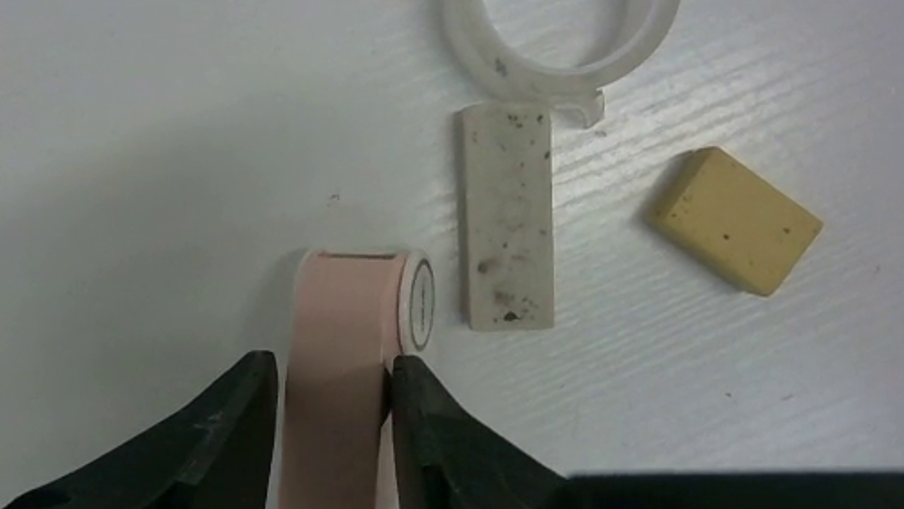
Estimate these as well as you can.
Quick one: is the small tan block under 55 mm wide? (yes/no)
yes
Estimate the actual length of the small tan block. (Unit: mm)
roughly 34 mm
